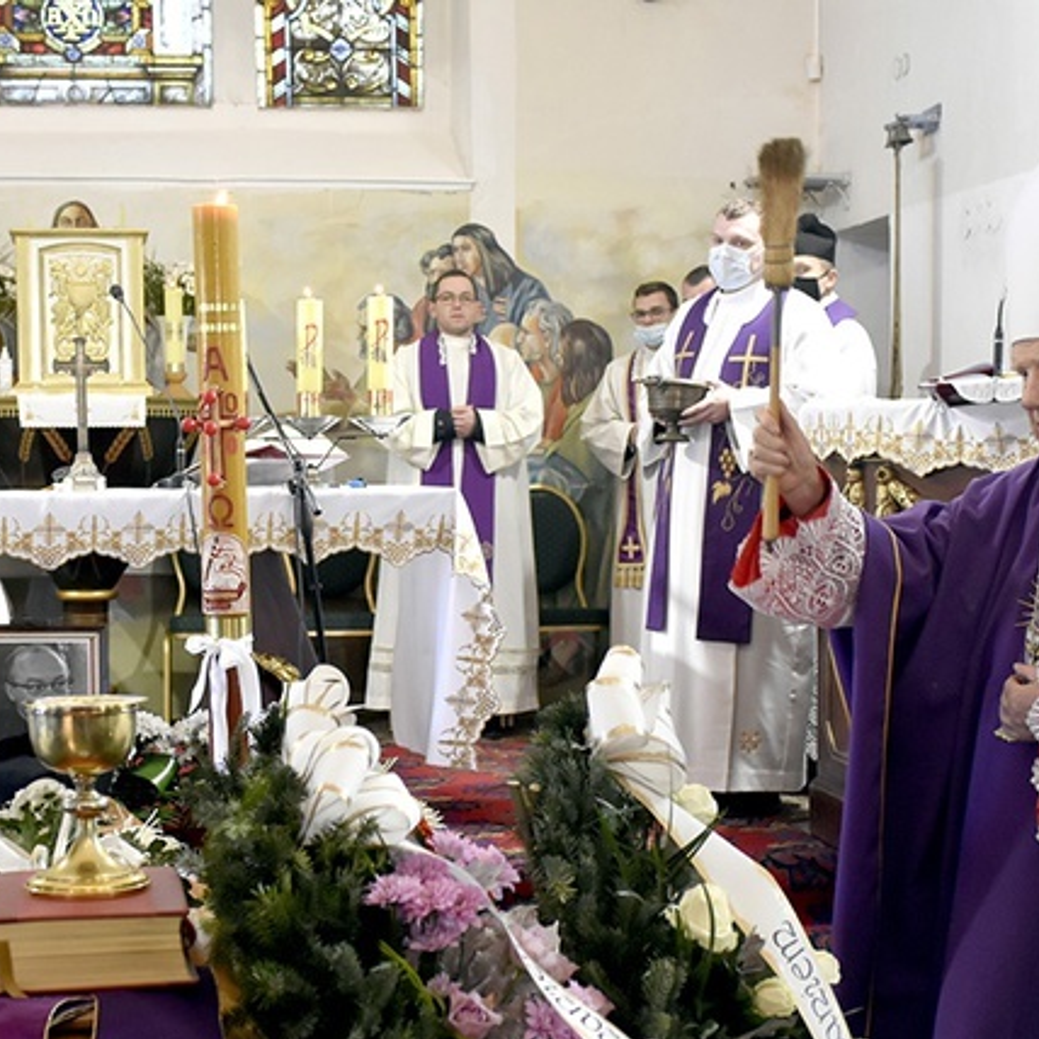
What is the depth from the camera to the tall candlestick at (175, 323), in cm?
821.1
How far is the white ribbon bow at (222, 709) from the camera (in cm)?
211.7
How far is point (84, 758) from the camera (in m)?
1.648
